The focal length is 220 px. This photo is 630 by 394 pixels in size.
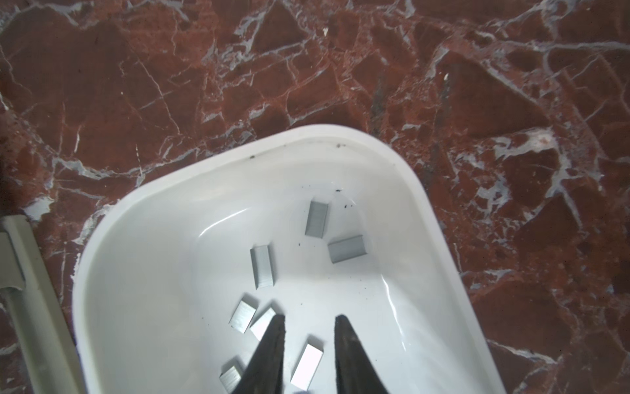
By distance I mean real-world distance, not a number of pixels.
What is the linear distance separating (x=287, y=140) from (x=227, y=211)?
0.256 ft

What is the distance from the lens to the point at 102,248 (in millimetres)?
99

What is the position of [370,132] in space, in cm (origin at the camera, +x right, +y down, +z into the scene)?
(4.9, -4.8, 17.2)

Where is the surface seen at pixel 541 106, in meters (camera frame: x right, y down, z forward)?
(0.186, -0.069, 0.176)

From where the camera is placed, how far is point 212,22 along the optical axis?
0.178m

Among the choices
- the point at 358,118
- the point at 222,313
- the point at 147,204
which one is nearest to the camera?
the point at 147,204

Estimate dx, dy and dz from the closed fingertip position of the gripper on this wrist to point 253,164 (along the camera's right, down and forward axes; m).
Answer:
(-0.025, -0.066, 0.014)

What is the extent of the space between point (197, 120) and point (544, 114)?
0.896 ft

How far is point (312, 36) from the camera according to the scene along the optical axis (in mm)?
178

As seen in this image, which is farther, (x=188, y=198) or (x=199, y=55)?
(x=199, y=55)

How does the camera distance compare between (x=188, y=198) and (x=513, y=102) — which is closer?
(x=188, y=198)

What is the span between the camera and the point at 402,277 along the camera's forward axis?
0.470 feet

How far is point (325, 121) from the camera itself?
0.566 feet

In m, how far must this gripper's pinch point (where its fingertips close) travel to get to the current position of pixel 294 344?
0.073

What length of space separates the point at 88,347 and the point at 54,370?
10.3 centimetres

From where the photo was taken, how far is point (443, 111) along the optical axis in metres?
0.174

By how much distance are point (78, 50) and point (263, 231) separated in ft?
0.658

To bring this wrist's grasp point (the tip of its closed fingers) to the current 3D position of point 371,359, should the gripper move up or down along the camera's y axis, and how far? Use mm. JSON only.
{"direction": "down", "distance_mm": 54}

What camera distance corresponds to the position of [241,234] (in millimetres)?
159

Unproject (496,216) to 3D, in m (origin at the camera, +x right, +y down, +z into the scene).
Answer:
(0.144, 0.012, 0.167)

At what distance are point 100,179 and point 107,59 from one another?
0.089 m

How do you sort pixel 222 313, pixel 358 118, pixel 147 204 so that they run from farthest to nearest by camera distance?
pixel 358 118
pixel 222 313
pixel 147 204

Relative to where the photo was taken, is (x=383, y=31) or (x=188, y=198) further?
(x=383, y=31)

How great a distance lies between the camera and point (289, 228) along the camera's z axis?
160 millimetres

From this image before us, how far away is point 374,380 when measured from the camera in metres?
0.060

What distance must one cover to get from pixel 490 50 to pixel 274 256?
22.9cm

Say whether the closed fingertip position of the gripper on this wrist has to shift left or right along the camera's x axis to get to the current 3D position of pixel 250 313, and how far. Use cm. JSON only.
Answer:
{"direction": "left", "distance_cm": 3.7}
